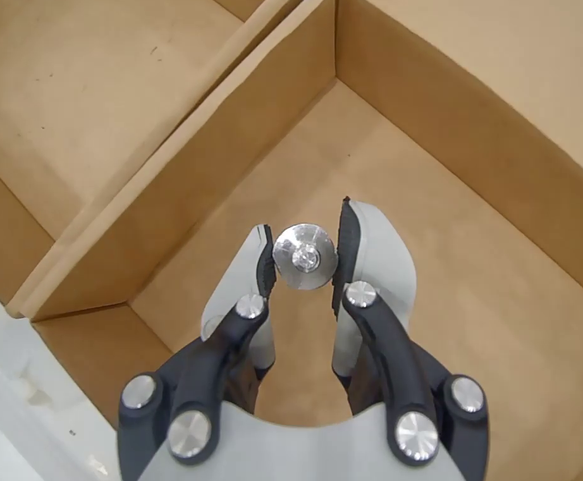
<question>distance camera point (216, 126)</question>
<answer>Approximately 14.2 cm</answer>
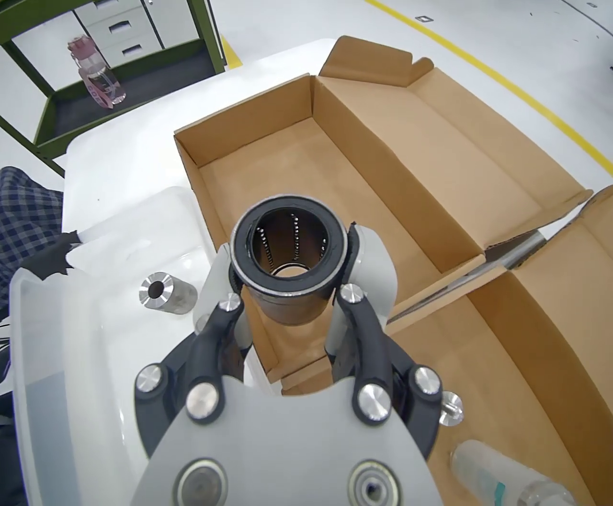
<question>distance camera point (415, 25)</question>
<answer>Approximately 152.2 cm</answer>
